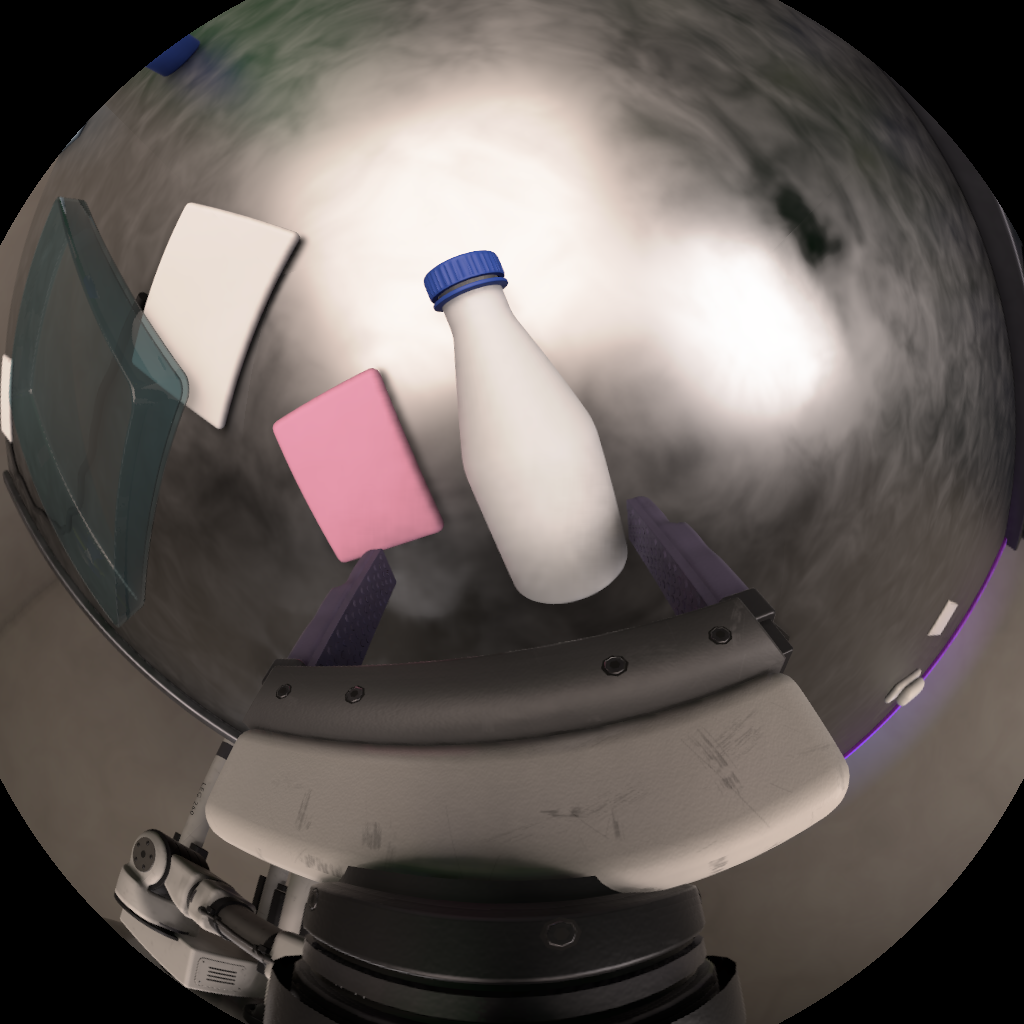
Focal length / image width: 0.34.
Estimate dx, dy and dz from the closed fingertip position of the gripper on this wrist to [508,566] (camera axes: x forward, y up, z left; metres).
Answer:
(-0.005, -0.009, -0.002)

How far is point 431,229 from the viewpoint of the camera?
0.122m

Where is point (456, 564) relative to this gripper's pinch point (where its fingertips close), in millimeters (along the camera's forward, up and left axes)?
(42, -16, 28)

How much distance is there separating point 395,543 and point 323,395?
86 mm

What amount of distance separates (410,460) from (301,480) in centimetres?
6.4

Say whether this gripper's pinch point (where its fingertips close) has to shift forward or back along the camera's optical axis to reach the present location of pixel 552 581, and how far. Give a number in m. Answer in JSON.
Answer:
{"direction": "back", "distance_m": 0.018}

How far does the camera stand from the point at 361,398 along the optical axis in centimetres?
14.7

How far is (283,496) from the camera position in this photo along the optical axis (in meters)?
0.175

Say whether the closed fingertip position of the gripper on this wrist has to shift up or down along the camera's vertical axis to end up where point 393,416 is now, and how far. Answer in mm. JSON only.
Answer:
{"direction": "up", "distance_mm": 59}

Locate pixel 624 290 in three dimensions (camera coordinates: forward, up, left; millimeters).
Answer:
(136, 105, -53)

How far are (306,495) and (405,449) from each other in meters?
0.064

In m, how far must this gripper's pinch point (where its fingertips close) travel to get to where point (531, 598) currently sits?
0.026

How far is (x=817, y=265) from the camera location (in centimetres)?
11.6

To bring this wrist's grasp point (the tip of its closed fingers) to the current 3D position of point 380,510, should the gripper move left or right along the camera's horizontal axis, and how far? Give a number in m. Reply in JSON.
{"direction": "left", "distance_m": 0.064}

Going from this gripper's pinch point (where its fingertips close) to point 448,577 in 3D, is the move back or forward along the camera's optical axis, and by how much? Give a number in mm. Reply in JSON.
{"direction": "forward", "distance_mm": 45}

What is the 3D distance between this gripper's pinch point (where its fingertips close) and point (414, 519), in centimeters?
5.1

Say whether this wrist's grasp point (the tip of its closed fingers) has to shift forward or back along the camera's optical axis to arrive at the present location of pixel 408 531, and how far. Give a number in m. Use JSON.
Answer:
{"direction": "forward", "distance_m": 0.023}

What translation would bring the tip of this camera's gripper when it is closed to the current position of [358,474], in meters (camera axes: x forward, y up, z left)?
(0.010, 0.033, 0.073)

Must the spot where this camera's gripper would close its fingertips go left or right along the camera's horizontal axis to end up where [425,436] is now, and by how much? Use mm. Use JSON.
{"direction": "left", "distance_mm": 39}

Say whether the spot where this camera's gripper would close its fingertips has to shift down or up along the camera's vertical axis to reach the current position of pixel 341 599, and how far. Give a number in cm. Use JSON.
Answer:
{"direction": "down", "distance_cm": 1.8}
